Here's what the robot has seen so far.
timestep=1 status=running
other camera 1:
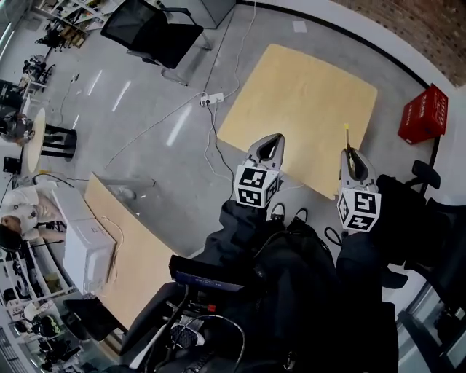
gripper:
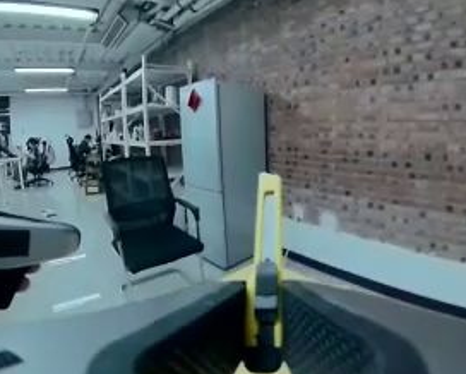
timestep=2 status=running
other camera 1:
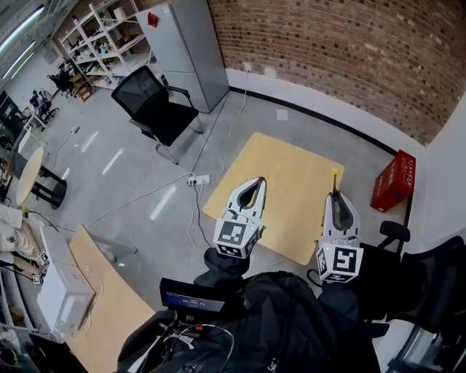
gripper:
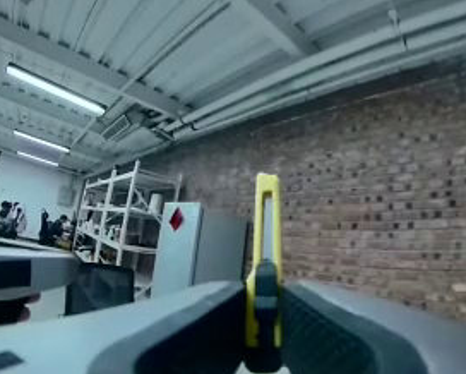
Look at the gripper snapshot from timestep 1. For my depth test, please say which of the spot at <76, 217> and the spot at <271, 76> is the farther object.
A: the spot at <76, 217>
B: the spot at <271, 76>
A
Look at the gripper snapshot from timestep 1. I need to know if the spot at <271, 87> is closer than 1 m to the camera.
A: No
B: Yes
A
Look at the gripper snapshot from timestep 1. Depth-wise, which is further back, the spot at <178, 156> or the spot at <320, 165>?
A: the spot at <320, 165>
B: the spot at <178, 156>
B
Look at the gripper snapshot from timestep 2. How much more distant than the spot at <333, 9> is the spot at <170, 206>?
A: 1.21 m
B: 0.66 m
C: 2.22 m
B
